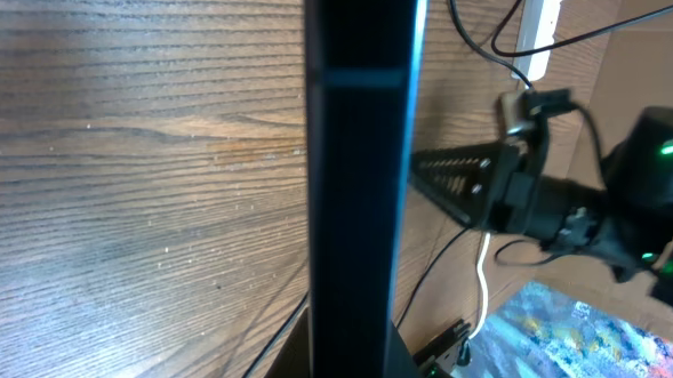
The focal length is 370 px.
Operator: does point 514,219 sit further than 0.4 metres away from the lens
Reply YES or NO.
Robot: NO
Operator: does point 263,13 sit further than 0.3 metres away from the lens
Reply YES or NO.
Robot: NO
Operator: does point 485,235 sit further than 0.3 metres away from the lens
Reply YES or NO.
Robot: YES
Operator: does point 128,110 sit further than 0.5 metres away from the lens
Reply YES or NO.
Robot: NO
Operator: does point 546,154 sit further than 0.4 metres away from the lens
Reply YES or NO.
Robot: NO
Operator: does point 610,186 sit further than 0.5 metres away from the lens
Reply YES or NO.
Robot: NO
